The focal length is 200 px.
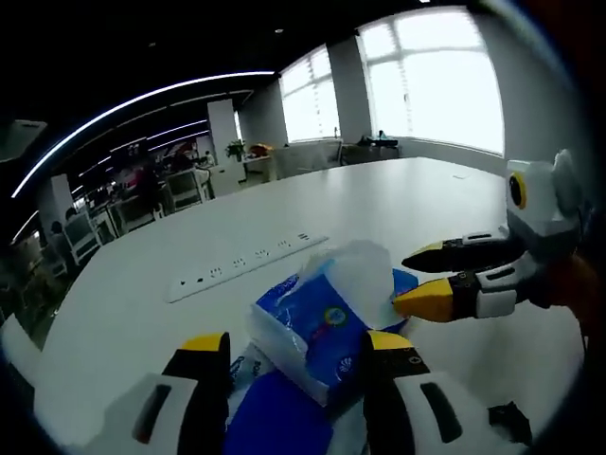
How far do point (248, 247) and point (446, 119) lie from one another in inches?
88.82

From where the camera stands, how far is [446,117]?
1357mm

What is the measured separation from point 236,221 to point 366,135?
8.276 ft

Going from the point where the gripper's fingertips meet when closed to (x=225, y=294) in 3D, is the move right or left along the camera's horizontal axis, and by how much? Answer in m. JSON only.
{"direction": "left", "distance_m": 0.107}

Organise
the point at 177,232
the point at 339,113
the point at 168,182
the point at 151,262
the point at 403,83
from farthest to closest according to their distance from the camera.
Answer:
the point at 339,113 → the point at 168,182 → the point at 403,83 → the point at 177,232 → the point at 151,262

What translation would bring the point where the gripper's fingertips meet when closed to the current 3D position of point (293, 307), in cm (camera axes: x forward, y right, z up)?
(0.2, -0.3, 0.6)

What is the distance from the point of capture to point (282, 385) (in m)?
0.131

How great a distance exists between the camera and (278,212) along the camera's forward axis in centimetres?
57.7

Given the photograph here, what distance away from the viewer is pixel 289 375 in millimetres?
119

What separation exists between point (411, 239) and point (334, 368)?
35.6cm

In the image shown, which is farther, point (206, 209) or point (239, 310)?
point (206, 209)

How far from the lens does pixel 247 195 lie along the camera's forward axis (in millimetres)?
822

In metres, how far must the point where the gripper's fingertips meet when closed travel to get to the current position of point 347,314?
0.033

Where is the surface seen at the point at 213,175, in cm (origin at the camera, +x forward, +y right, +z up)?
(272.7, -133.9, 97.0)

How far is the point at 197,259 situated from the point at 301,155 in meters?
1.247

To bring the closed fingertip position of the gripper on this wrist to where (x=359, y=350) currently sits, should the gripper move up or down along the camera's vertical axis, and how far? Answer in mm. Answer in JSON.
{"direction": "down", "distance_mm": 19}

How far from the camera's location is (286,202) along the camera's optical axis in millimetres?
677

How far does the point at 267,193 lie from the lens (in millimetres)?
825

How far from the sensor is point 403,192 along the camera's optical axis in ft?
2.375

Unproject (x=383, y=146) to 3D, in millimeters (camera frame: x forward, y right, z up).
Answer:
(2059, 982, 1112)

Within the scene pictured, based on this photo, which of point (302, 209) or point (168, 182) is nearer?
point (302, 209)

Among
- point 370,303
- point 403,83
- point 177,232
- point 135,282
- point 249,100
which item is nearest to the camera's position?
point 370,303

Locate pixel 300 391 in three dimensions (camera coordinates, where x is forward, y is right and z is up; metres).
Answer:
(0.125, -0.001, -0.119)

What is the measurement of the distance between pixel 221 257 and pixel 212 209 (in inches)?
15.03

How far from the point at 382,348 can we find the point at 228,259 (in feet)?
1.078

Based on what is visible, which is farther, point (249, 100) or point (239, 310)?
point (249, 100)

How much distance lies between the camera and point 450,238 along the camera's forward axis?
367 mm
